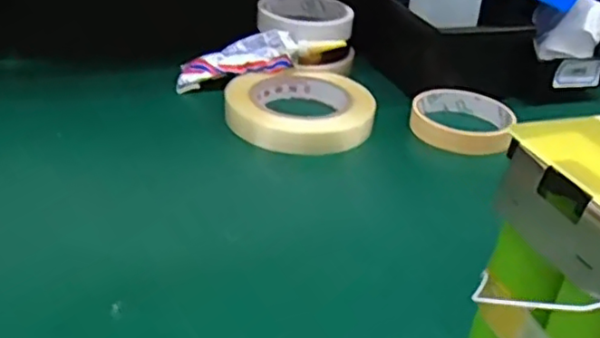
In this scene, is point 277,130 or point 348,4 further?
point 348,4

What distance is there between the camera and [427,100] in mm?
549

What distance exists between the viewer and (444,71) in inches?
22.78

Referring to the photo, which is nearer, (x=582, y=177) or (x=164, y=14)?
(x=582, y=177)

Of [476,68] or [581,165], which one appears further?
[476,68]

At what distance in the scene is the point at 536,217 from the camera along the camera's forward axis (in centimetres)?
19.9

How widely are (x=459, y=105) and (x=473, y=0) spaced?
0.301 feet

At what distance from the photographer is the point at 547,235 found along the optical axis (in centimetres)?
19.5

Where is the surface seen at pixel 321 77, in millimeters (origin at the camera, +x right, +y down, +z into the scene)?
(19, -81, 548)

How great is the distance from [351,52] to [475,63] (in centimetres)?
11.8

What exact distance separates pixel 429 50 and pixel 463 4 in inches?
2.14

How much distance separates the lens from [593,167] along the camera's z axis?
0.634ft

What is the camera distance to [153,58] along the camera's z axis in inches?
23.93

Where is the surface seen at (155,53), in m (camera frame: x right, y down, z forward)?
(-0.141, -0.112, 0.610)

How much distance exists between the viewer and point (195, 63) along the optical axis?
1.828ft

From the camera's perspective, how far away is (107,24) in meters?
0.596

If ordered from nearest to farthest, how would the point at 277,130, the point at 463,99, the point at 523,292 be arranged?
the point at 523,292, the point at 277,130, the point at 463,99

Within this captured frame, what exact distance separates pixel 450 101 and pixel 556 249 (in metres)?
0.381

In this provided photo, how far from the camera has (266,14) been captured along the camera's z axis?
570 millimetres

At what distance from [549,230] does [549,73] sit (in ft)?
1.370

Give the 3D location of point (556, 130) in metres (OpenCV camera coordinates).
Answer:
(0.089, -0.014, 0.214)

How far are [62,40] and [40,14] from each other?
1.13 inches

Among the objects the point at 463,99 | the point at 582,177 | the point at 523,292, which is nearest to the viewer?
the point at 582,177
